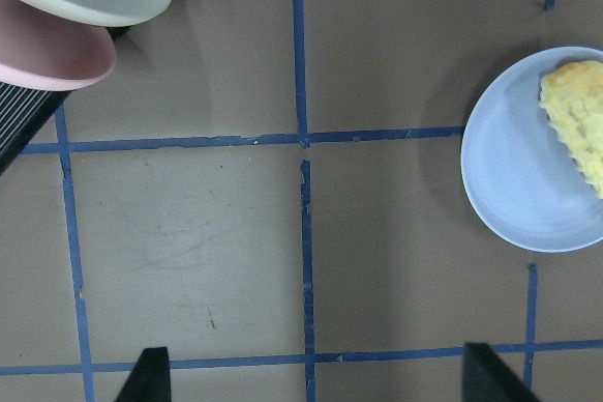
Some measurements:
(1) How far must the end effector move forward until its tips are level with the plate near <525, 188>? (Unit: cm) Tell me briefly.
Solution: It's 33.6cm.
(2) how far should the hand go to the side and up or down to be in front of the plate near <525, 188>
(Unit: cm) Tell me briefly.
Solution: Needs 24.2cm right and 1.6cm up to point at the plate near <525, 188>.
